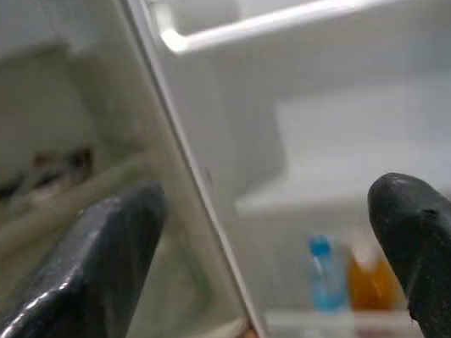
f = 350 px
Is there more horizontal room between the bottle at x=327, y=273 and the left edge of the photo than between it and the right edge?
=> yes
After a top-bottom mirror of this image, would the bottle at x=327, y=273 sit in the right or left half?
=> right
